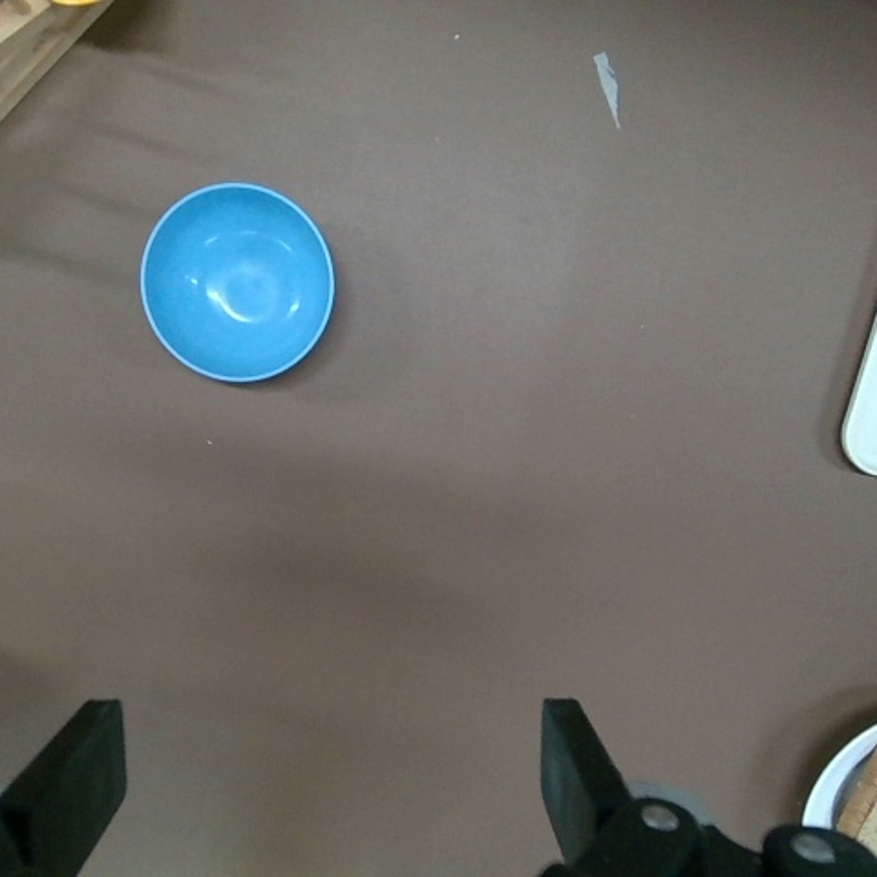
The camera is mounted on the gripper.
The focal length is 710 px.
Operator question: how far should I jog the arm left/right and up/down to center on the blue bowl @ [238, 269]? Roughly is fine.
Answer:
left 95 millimetres, up 161 millimetres
Moving forward 700 millimetres along where it's aimed, does the hand stay short of the blue bowl? True or false?
Answer:
false
